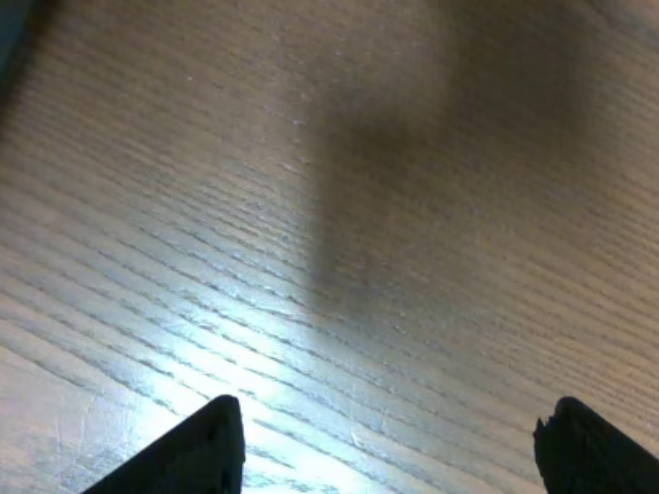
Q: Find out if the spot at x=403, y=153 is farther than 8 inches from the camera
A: No
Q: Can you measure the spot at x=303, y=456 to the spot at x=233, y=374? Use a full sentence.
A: The vector from the spot at x=303, y=456 to the spot at x=233, y=374 has a length of 1.5 inches.
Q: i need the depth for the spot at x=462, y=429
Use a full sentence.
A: The range from the camera to the spot at x=462, y=429 is 7.0 inches.
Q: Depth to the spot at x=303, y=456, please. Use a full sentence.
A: Along the camera's viewing axis, the spot at x=303, y=456 is 7.1 inches out.
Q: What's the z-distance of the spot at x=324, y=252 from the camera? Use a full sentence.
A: From the viewpoint of this photo, the spot at x=324, y=252 is 6.9 inches away.
